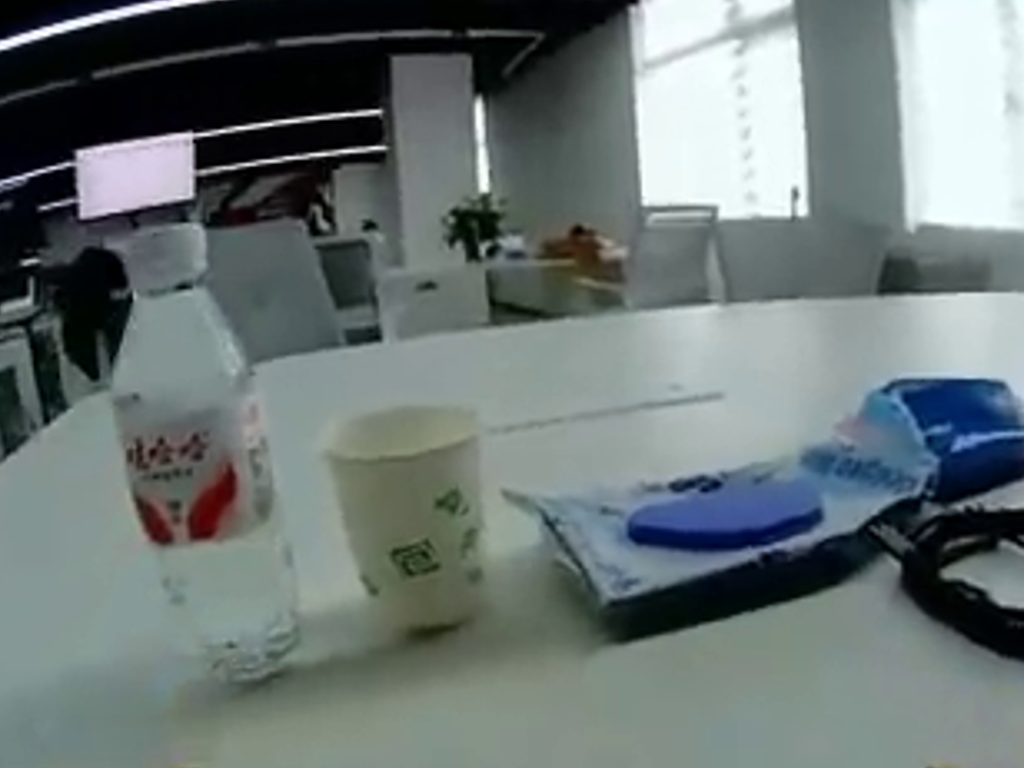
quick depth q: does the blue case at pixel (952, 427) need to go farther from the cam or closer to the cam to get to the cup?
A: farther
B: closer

B

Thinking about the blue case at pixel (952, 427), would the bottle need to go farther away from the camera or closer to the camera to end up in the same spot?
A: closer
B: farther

B

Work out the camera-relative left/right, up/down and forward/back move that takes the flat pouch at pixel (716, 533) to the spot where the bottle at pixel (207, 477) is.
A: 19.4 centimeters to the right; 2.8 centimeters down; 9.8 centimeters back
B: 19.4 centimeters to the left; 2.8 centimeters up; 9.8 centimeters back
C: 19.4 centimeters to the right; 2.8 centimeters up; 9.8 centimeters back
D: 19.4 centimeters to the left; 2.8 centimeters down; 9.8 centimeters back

B

